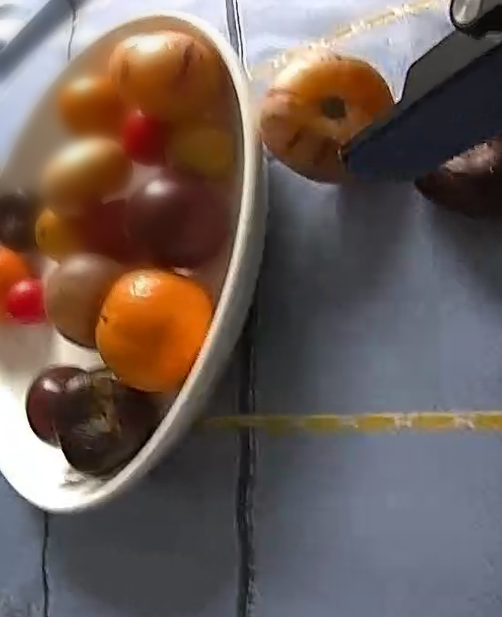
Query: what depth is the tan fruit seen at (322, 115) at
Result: 17.7 centimetres
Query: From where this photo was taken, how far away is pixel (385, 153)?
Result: 11.0 centimetres
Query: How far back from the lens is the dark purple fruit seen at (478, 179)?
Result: 14.6 centimetres
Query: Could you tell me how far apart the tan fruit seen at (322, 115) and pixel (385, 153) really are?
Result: 7.4 centimetres
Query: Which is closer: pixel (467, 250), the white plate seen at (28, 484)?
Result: pixel (467, 250)
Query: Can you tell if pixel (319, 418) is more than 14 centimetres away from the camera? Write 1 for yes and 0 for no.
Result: 1
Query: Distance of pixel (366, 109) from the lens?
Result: 17.8 centimetres
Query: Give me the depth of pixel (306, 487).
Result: 19.3 centimetres
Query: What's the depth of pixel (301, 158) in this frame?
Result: 18.2 centimetres
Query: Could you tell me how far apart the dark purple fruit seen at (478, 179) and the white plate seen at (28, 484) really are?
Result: 24.7 centimetres
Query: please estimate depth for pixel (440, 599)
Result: 15.1 centimetres
